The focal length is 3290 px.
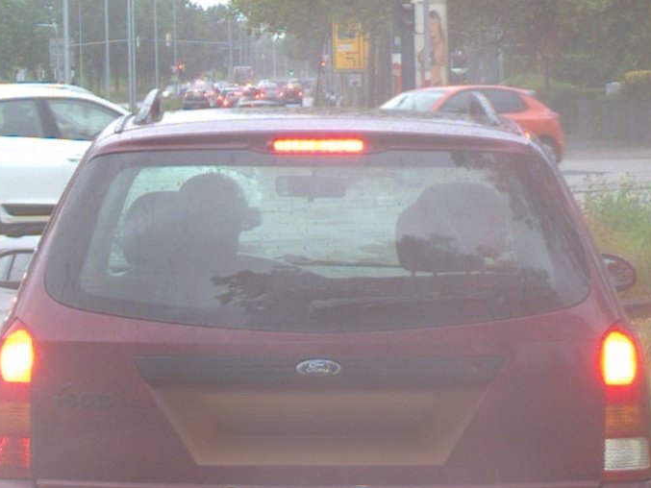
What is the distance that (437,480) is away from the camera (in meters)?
7.30

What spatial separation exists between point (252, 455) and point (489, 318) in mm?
606

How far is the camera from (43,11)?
24.1 ft

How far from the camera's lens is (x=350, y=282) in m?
7.37

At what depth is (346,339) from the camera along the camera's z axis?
7395 millimetres

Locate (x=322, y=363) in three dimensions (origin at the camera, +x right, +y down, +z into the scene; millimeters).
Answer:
(-6, 262, 7300)

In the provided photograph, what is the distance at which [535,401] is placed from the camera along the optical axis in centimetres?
733

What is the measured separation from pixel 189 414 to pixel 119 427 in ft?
0.57

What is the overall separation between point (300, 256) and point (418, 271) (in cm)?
27

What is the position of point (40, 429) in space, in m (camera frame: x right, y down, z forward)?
(-0.64, 0.41, 7.38)

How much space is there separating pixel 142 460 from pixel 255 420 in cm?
27

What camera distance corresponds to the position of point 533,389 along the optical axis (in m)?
7.34

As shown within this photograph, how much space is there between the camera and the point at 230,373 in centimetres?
728

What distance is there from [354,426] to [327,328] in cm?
22

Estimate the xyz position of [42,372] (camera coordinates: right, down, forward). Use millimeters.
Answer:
(-682, 308, 7956)

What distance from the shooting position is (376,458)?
730 centimetres

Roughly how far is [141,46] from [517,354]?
3.54 ft

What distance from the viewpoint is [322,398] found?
24.1 ft
